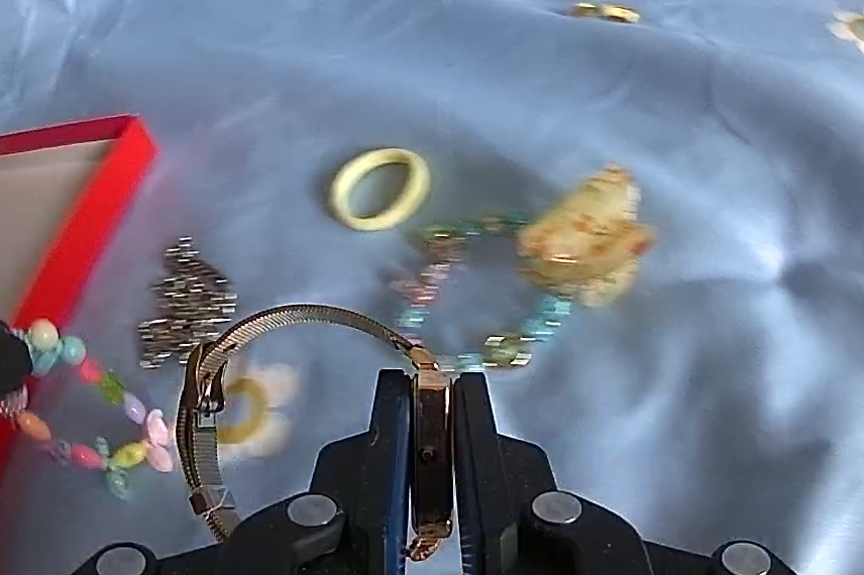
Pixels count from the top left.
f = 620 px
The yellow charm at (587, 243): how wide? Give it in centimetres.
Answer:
3.8 cm
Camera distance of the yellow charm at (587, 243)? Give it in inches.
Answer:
7.0 in
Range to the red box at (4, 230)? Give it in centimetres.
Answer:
31.4 cm
